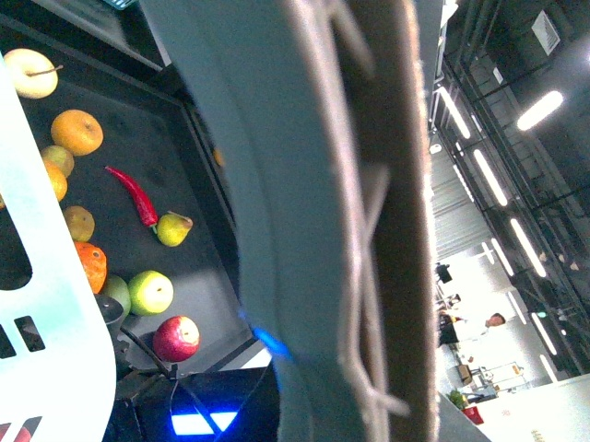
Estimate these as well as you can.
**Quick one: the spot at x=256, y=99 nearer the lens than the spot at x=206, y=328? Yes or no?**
Yes

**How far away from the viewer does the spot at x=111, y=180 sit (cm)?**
73.5 cm

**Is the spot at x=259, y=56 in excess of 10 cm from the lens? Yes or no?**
No

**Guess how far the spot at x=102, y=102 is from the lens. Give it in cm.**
81.4 cm

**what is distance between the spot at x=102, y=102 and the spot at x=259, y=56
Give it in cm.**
89.1 cm

